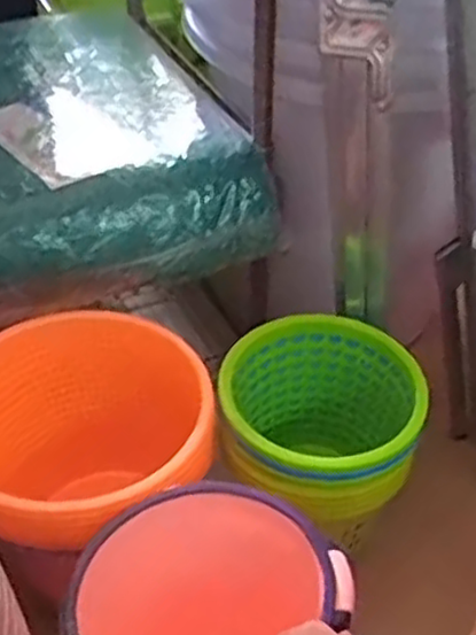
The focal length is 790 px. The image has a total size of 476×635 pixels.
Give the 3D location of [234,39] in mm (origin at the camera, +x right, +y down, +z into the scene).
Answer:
(-1, -352, 1076)

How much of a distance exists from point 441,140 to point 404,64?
0.362ft

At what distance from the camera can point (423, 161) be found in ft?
3.746

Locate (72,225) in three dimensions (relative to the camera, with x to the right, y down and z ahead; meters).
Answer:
(-0.189, -0.103, 0.965)

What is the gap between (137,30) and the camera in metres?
1.328

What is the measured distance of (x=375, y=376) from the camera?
101.5cm

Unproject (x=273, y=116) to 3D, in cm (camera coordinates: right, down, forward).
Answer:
(5.0, -26.4, 109.8)

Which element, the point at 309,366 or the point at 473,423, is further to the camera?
the point at 473,423

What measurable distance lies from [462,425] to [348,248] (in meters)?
0.435

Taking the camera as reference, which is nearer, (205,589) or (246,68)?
(205,589)

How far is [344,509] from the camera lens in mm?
907

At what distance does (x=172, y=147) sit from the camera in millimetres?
1076

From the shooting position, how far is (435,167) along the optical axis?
1.132m

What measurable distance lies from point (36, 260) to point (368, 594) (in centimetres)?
73.6

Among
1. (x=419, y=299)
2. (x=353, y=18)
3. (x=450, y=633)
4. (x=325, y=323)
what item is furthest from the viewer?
(x=419, y=299)

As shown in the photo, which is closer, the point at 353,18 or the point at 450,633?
the point at 353,18

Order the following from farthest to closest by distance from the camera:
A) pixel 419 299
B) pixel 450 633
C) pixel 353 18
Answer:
pixel 419 299 > pixel 450 633 > pixel 353 18

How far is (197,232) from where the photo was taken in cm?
102.8

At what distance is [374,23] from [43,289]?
20.98 inches

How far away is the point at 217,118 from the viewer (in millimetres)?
1084

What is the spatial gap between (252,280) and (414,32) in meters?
0.478

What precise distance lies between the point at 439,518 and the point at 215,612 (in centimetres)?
53.2

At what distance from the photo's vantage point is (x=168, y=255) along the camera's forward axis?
1.036m
